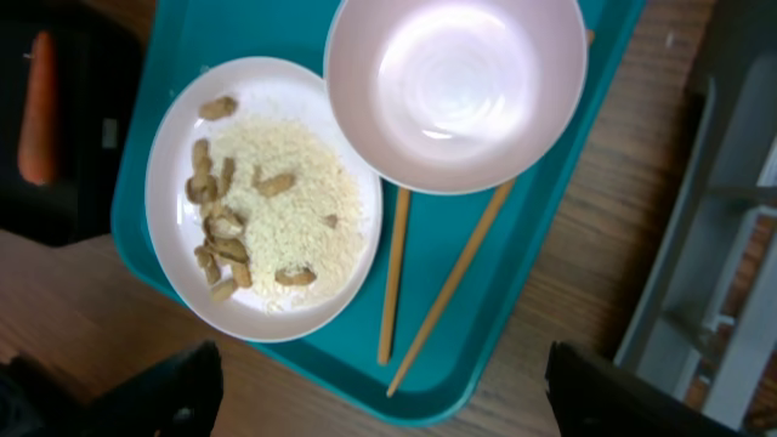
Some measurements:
Operator: Does the carrot lie closer than 19 centimeters to the tips of the claw? (yes/no)
Robot: no
Operator: how much distance between gripper fingers and the white bowl near (454, 73)
Measure in cm. No need to be exact. Just the number.
Robot: 18
